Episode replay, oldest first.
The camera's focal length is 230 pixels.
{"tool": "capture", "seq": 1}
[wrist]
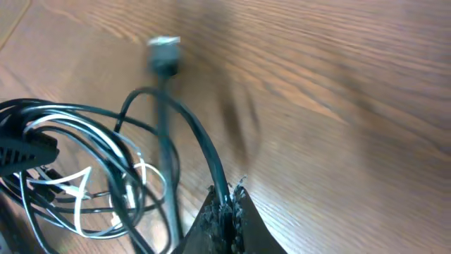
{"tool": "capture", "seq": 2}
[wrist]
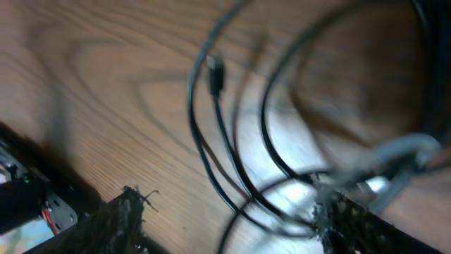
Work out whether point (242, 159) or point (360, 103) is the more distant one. point (242, 159)
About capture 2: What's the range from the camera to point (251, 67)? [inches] ~6.1 inches
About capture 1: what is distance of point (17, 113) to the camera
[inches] ~7.2 inches
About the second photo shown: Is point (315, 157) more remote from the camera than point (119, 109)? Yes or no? no
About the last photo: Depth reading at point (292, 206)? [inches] ~6.3 inches
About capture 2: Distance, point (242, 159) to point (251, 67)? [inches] ~2.7 inches
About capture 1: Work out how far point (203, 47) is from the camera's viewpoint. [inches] ~13.6 inches
